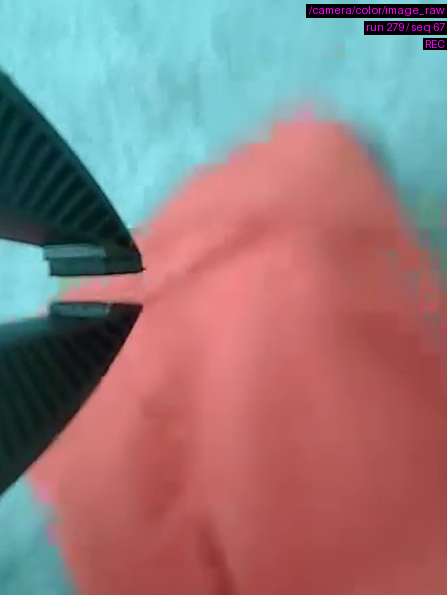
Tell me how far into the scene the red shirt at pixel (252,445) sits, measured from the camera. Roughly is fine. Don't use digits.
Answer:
eighteen centimetres
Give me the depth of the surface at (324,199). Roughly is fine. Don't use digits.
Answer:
seventeen centimetres
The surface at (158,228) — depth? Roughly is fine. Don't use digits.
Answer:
nineteen centimetres
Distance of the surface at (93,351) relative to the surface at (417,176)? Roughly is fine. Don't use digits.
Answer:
ten centimetres
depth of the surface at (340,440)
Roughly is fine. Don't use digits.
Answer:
seventeen centimetres
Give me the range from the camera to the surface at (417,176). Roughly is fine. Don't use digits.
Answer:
sixteen centimetres
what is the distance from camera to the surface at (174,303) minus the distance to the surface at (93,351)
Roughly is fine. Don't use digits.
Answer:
eight centimetres
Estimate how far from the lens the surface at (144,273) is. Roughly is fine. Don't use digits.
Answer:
nineteen centimetres
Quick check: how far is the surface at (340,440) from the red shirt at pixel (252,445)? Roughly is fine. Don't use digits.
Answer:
three centimetres
